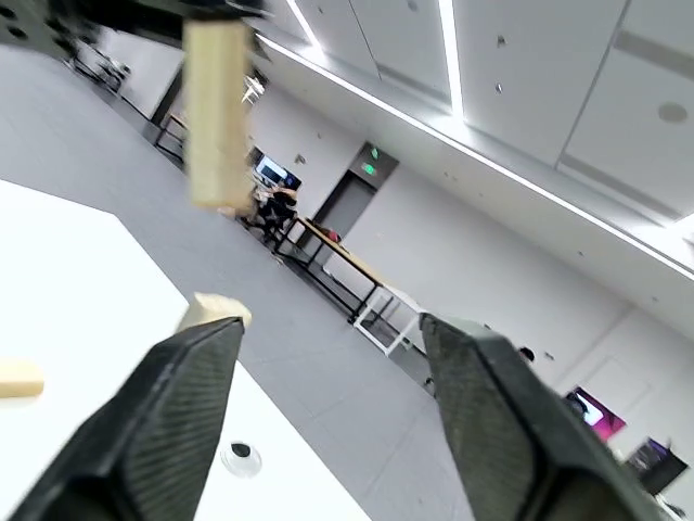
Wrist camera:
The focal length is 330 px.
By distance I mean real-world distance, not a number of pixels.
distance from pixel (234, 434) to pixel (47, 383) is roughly 21.6 centimeters
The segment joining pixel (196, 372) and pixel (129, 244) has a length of 77.3 centimeters.
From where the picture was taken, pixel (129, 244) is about 70.9 centimeters away.
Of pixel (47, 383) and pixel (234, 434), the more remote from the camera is pixel (234, 434).
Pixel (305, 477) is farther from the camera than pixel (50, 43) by 31.9 centimeters.
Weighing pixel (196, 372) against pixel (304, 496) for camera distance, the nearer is pixel (196, 372).
